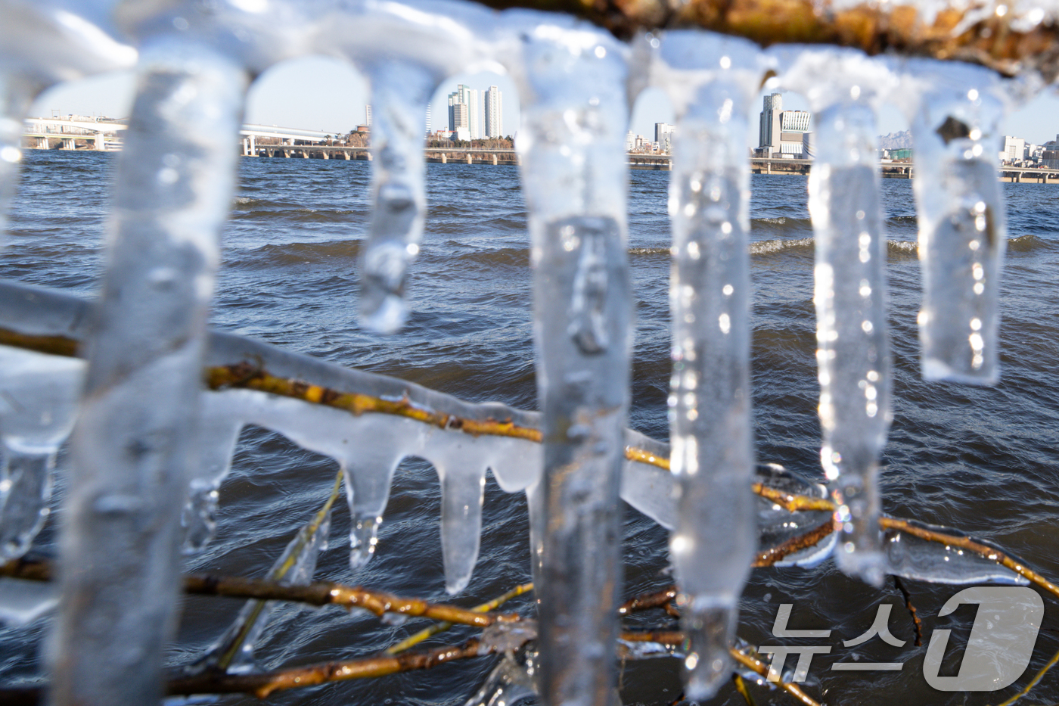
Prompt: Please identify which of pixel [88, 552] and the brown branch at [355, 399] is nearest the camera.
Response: pixel [88, 552]

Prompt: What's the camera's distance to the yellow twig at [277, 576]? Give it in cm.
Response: 30.3 cm

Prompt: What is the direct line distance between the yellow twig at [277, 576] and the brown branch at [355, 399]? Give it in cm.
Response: 8.7 cm

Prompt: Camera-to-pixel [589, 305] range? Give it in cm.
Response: 17.6 cm

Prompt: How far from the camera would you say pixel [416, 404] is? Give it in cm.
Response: 29.7 cm

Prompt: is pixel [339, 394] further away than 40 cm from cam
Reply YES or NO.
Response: NO

